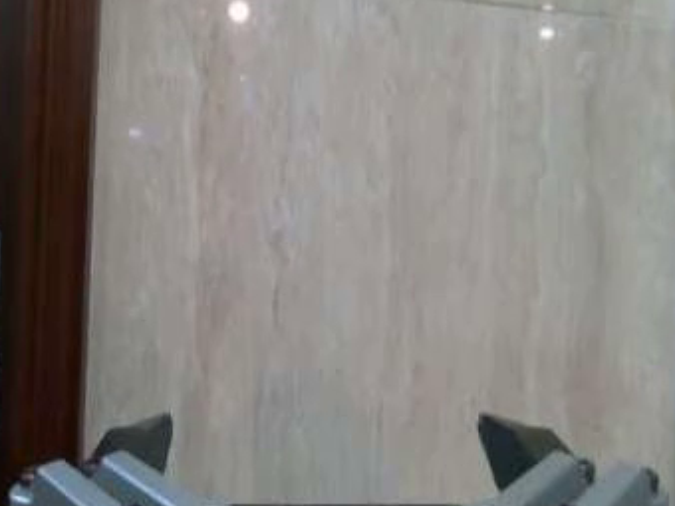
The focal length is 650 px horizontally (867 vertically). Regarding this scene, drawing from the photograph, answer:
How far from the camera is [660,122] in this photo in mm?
563

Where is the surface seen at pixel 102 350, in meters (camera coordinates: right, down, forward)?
(-0.188, 0.058, 0.504)

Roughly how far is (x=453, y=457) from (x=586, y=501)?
405 mm

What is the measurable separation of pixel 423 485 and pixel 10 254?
360mm

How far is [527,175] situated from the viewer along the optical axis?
0.548 metres

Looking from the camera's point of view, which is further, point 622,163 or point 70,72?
point 622,163

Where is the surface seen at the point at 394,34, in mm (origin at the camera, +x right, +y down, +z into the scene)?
(46, -136, 530)

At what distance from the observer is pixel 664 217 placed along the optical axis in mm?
565

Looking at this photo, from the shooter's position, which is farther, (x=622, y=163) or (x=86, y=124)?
(x=622, y=163)

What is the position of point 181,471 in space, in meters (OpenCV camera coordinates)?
(-0.127, 0.132, 0.517)

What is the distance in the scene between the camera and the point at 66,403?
480 mm

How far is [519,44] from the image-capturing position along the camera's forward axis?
54.5 cm

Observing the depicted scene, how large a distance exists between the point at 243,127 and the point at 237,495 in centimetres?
22.3

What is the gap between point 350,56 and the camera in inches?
20.69

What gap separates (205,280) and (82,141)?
125mm

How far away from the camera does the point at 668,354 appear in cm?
56.8

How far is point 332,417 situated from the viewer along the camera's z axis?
530mm

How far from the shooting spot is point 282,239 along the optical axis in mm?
521

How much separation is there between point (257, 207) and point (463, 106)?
0.183 m

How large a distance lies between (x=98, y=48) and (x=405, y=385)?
318 millimetres
